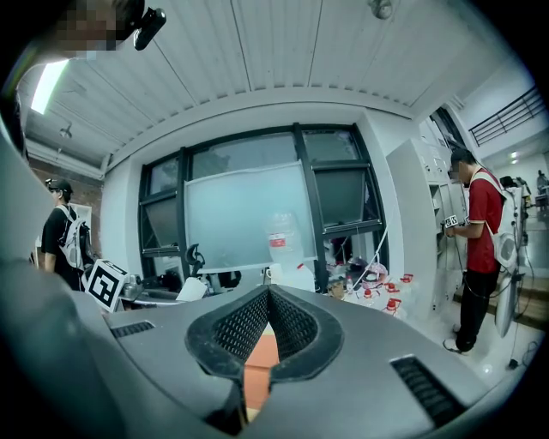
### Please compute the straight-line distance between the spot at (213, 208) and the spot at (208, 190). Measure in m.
around 0.255 meters

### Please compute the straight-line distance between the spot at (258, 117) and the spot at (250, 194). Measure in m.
around 0.978 meters

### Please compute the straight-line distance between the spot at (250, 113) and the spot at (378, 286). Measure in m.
around 2.413 meters

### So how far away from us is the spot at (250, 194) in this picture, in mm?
around 1533 millimeters

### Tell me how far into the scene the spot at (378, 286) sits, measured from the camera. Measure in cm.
around 105.8 centimeters

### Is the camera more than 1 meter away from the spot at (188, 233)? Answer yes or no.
yes

